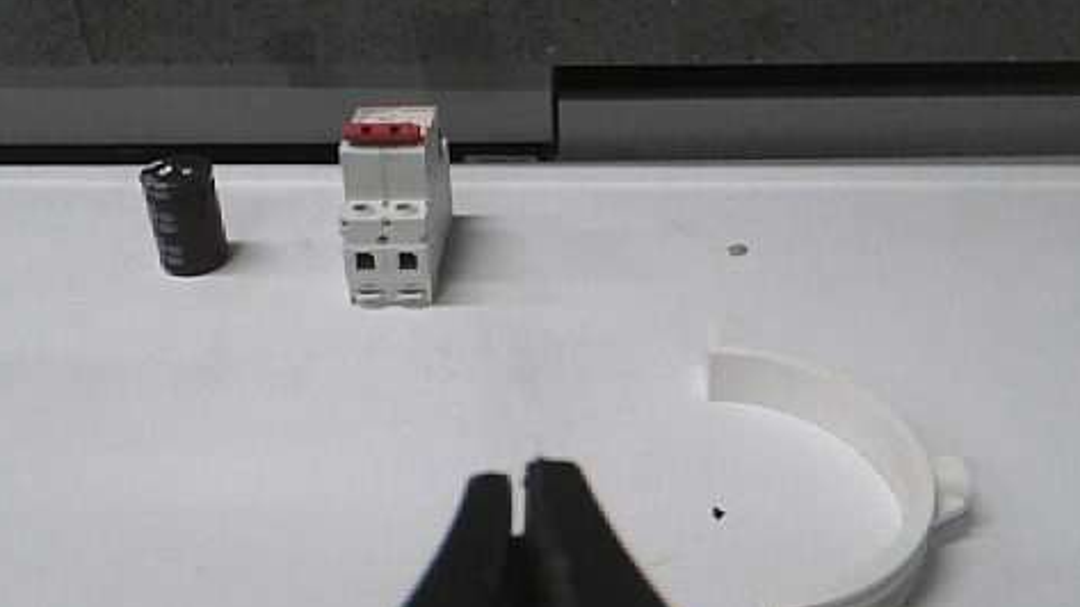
The overall length of the dark cylinder works out to 5.2 cm.
The dark cylinder is at a depth of 47.4 cm.
The true width of the dark cylinder is 2.8 cm.
